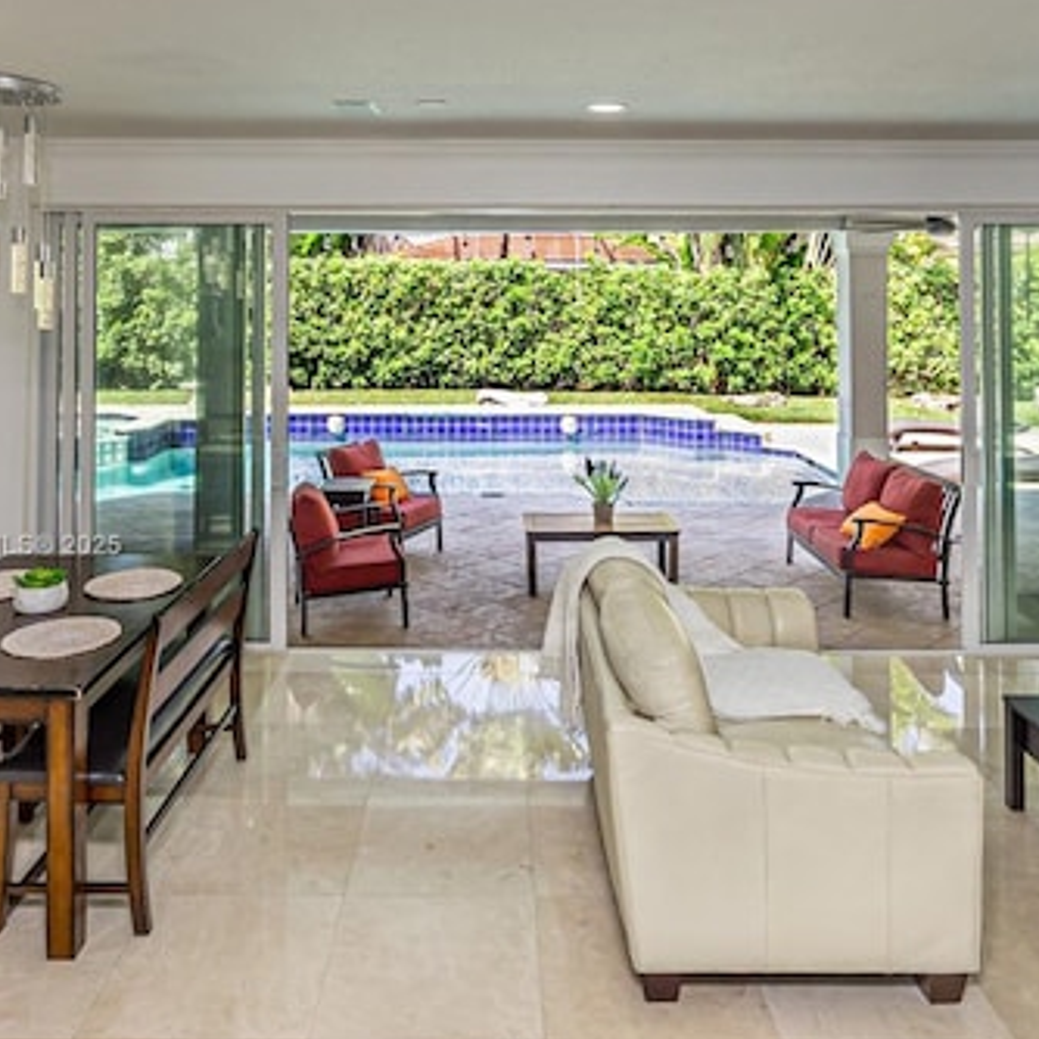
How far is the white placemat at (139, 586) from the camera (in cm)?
426.2
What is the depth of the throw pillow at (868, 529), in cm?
771.3
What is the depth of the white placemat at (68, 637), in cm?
352.3
